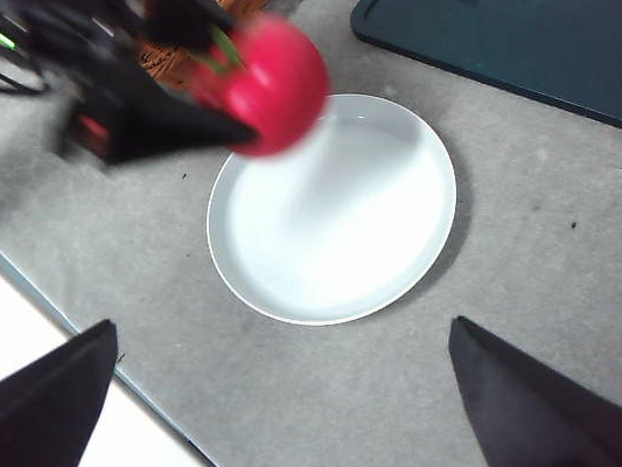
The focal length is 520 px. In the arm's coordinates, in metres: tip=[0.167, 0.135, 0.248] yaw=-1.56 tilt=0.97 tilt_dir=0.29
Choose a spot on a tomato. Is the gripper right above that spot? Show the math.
Tomato: pixel (275, 92)
Spot straight below the gripper: (426, 451)
Gap right in the picture: about -0.032 m
Gap up in the picture: about 0.148 m
Picture right, in the arm's axes = (cos(yaw), sin(yaw)) = (cos(-1.56), sin(-1.56)) = (0.011, -1.000)
Picture up, in the arm's axes = (-sin(yaw), cos(yaw)) = (1.000, 0.011)
Move = gap right * picture right + gap up * picture up = -0.032 * (0.011, -1.000) + 0.148 * (1.000, 0.011) = (0.148, 0.034) m
Goal = tip + move = (0.167, 0.135) + (0.148, 0.034) = (0.315, 0.169) m
Length of the move = sqrt(0.148^2 + 0.034^2) = 0.152 m
Lined up (within 0.02 m)? 0.152 >= 0.02, so no
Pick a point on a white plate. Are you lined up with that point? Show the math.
White plate: pixel (327, 228)
Spot straight below the gripper: (426, 451)
Gap right in the picture: about -0.049 m
Gap up in the picture: about 0.149 m
Picture right, in the arm's axes = (cos(yaw), sin(yaw)) = (cos(-1.56), sin(-1.56)) = (0.011, -1.000)
Picture up, in the arm's axes = (-sin(yaw), cos(yaw)) = (1.000, 0.011)
Move = gap right * picture right + gap up * picture up = -0.049 * (0.011, -1.000) + 0.149 * (1.000, 0.011) = (0.148, 0.051) m
Goal = tip + move = (0.167, 0.135) + (0.148, 0.051) = (0.315, 0.186) m
Length of the move = sqrt(0.148^2 + 0.051^2) = 0.157 m
Lined up (within 0.02 m)? 0.157 >= 0.02, so no
